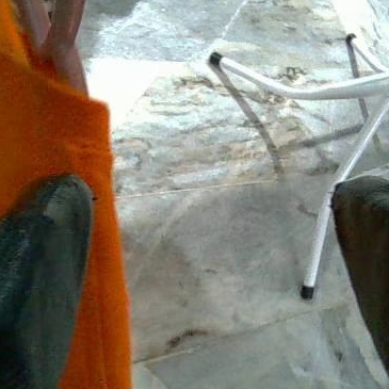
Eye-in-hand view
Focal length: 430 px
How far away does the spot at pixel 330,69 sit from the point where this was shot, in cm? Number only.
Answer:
113.8
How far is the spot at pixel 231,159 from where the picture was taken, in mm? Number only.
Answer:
945
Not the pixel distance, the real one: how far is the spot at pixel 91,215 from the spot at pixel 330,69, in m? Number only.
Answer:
1.163
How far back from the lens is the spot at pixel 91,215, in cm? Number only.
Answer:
9.4
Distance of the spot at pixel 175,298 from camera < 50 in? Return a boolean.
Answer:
True
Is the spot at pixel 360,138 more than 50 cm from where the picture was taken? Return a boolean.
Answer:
True
